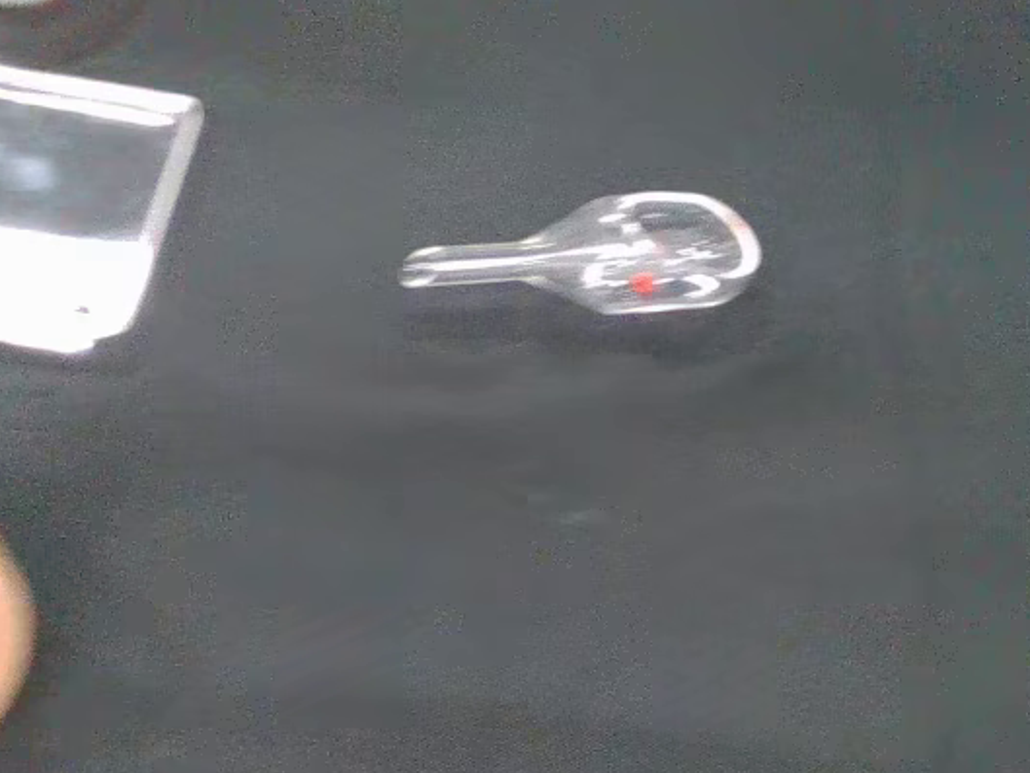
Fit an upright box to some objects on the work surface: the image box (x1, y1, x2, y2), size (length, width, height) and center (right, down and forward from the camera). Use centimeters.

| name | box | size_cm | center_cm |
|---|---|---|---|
| clear glass flask | [399, 193, 761, 315] | [10.8, 2.9, 2.3] | [2.2, -3.8, 36.5] |

